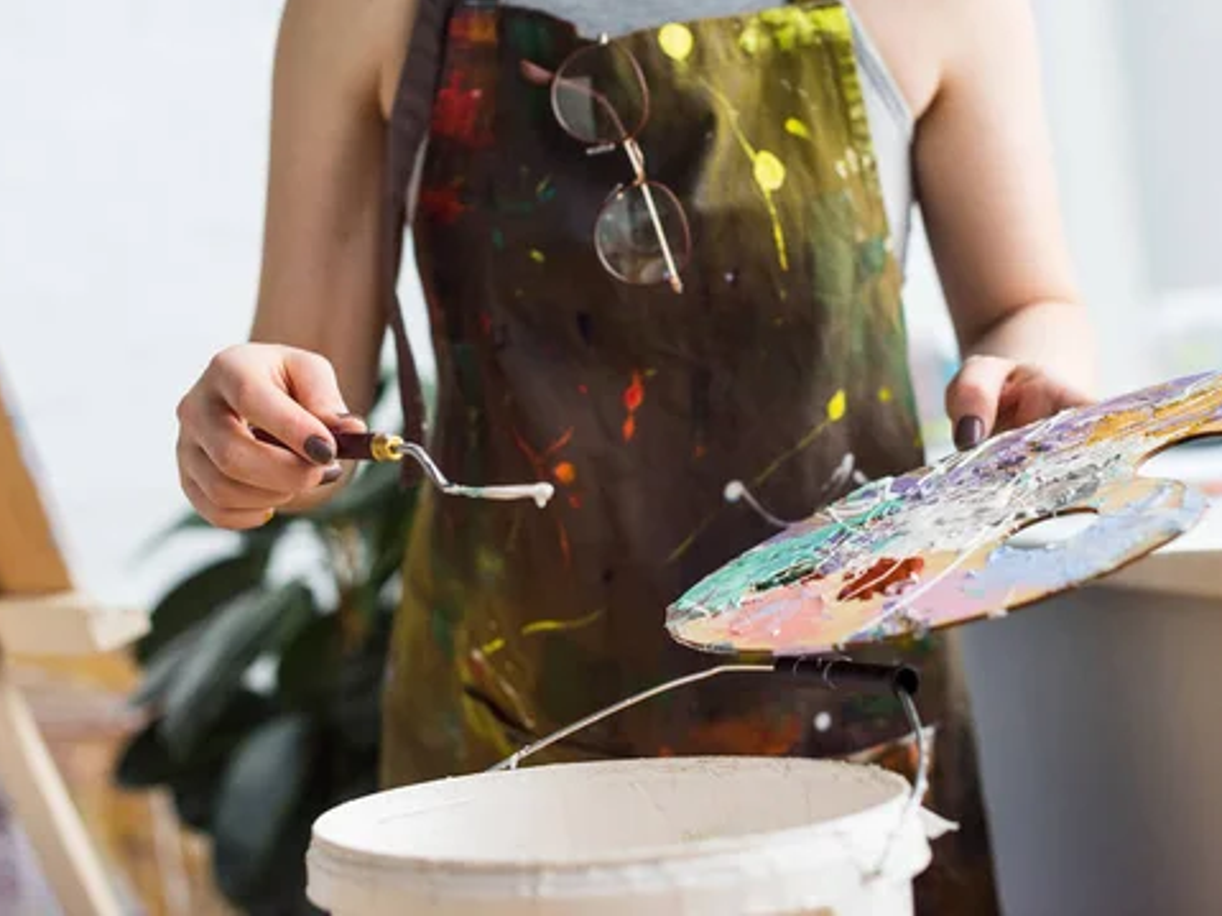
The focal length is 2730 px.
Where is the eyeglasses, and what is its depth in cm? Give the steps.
Pixel: (611, 126)
Edges: (585, 47), (677, 292)
Size in pixels = sqrt((677 - 585)^2 + (292 - 47)^2) = 262 px
Actual size: about 15.1 cm
Depth = focal length * actual size / size in pixels = 2730 * 15.1 / 262 = 157.3 cm
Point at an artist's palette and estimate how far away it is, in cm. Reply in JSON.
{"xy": [983, 509], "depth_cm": 126.5}
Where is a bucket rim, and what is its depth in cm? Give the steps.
Pixel: (623, 856)
Edges: (312, 840), (904, 799)
Size in pixels = sqrt((904 - 312)^2 + (840 - 799)^2) = 593 px
Actual size: about 24.8 cm
Depth = focal length * actual size / size in pixels = 2730 * 24.8 / 593 = 114.2 cm
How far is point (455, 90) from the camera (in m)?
1.601
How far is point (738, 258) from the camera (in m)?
1.580
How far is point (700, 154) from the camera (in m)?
1.576
